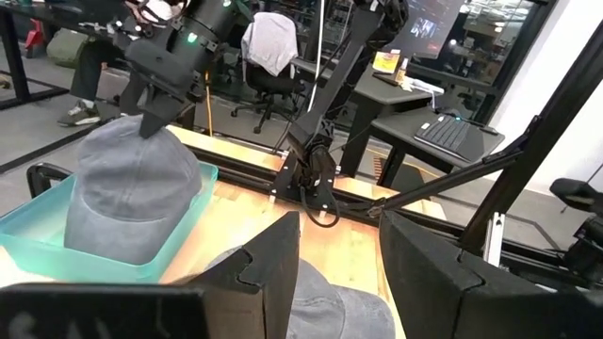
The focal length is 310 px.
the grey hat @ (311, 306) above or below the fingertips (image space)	Below.
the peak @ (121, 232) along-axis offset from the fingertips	251 mm.
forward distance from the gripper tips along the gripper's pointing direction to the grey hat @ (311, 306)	182 mm.
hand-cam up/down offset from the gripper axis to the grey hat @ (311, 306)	210 mm down.
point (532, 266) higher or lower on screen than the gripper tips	Lower.
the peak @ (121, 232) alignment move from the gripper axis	252 mm left and 154 mm down.
